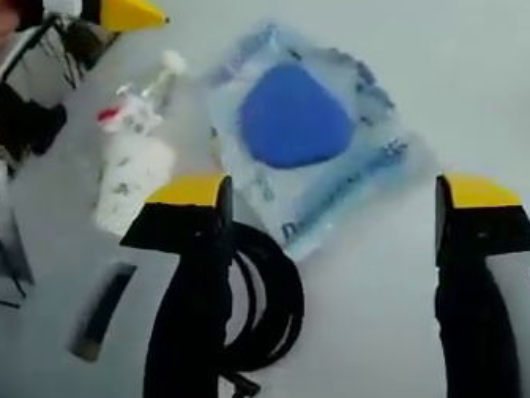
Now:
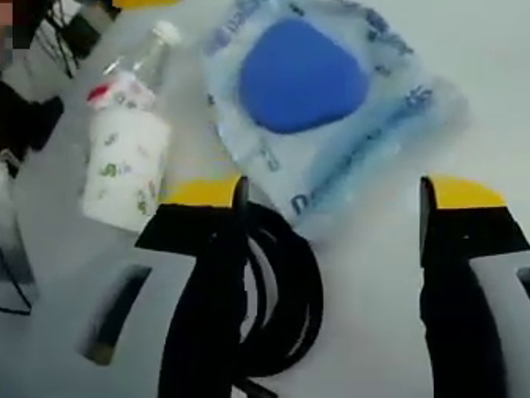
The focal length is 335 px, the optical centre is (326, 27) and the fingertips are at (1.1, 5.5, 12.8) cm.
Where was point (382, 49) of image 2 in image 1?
[368, 101]
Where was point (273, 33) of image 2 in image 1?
[273, 76]
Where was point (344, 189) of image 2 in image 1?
[328, 222]
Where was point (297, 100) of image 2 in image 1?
[291, 139]
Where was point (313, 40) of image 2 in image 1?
[307, 86]
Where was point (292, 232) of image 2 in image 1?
[281, 253]
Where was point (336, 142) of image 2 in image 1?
[322, 181]
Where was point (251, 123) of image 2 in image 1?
[250, 157]
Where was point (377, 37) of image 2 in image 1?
[365, 89]
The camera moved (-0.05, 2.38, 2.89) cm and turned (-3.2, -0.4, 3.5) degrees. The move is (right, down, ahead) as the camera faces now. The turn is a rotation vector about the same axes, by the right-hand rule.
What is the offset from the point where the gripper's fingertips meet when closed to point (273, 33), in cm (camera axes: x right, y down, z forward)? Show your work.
Match in image 1: (273, 76)
Lens distortion: small
Corrected for the turn = (273, 76) rotated by (3.2, 0.4, -3.5) degrees = (278, 60)
Parallax in y = 60 − 33 = 27 px
Pixels from centre = 60 − 27 = 33 px
Depth = (focal length × move down − pixels from centre × move ahead) ÷ parallax = (335 × 2.38 − 33 × 2.89) ÷ 27 = (797.3 − 95.37) ÷ 27 = 701.93 ÷ 27 = 26.0 cm
Right of the camera = (x − centre x) × depth ÷ focal length = (273 − 326) × 26.0 ÷ 335 = -4.1 cm
Down from the camera = (y − centre y) × depth ÷ focal length = (33 − 27) × 26.0 ÷ 335 = 0.5 cm
From the fingertips = (right, down, depth) − fingertips = (-4.1, 0.5, 26.0) − (1.1, 5.5, 12.8) = (-5.2, -5.0, 13.2) cm
Would the fingertips close on that exact spot? no
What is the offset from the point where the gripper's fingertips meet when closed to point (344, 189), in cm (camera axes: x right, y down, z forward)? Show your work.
Match in image 1: (328, 222)
Lens distortion: too large to triangulate
Depth by eye ≈ 13.5 cm
Right of the camera ≈ 0.8 cm
Down from the camera ≈ 7.1 cm
From the fingertips = (right, down, depth) − fingertips = (0.8, 7.1, 13.5) − (1.1, 5.5, 12.8) = (-0.3, 1.6, 0.7) cm
Would the fingertips close on that exact spot? maybe
